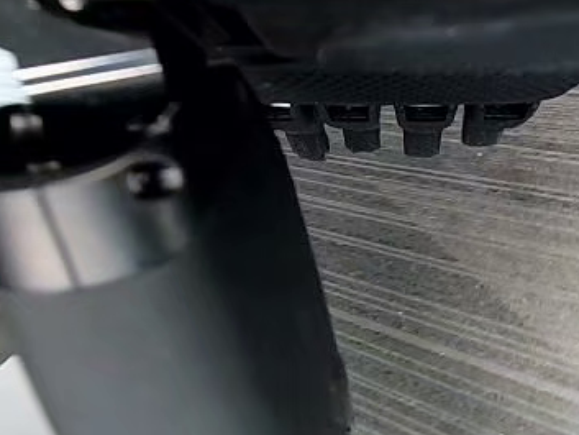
Distance of the point at (371,284) from the lens?
=> 68.9 cm
Distance of the point at (361,0) from the lens?
=> 5.0 cm
Distance of the point at (289,342) from the lens?
=> 6.3 cm
